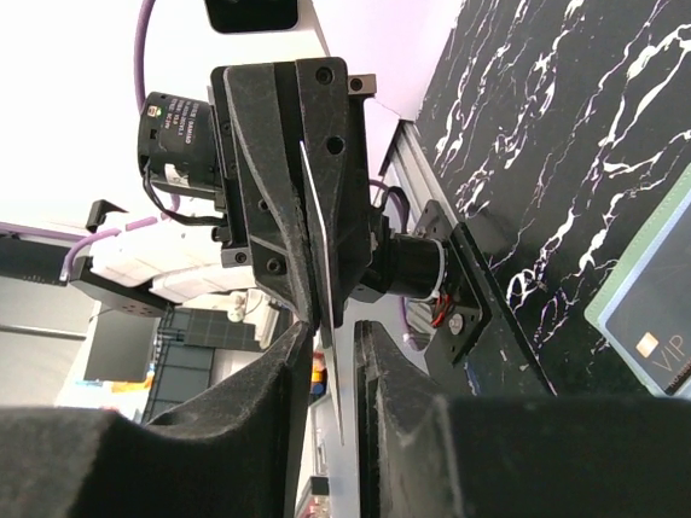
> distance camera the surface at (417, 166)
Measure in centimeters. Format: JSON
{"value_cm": 62.8}
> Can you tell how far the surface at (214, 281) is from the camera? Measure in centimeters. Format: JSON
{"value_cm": 46.2}
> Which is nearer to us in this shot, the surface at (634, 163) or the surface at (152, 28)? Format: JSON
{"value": "surface at (634, 163)"}
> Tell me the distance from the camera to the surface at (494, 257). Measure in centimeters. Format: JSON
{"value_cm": 40.4}
